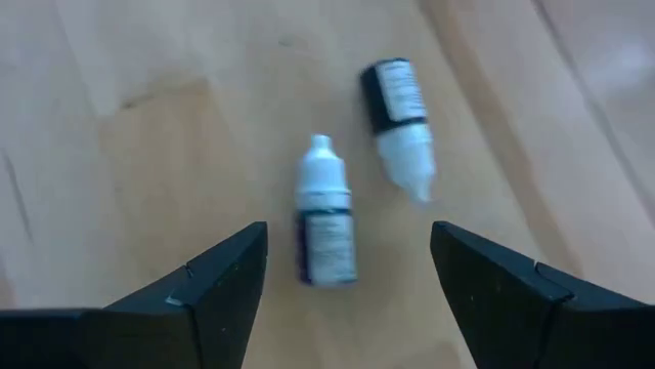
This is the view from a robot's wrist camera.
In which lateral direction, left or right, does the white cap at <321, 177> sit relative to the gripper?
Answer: Left
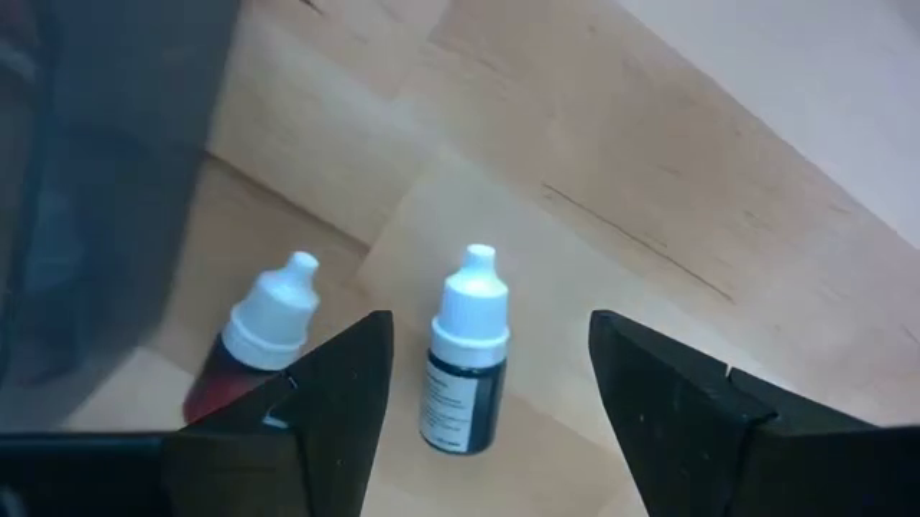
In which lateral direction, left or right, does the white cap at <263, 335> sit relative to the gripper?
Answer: Left
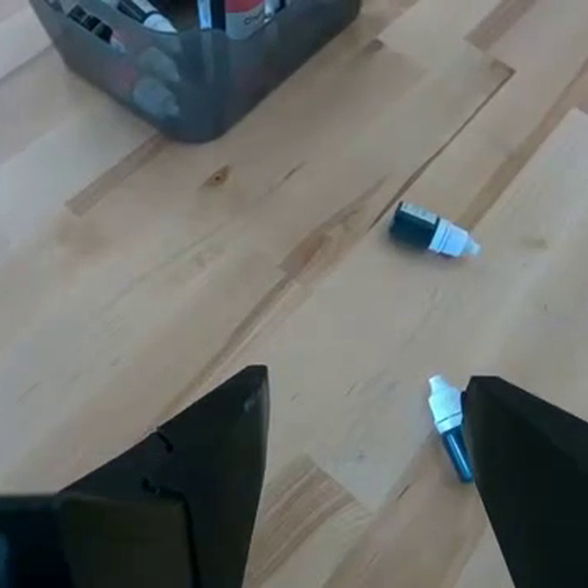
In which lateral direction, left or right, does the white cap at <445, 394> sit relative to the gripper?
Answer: Right
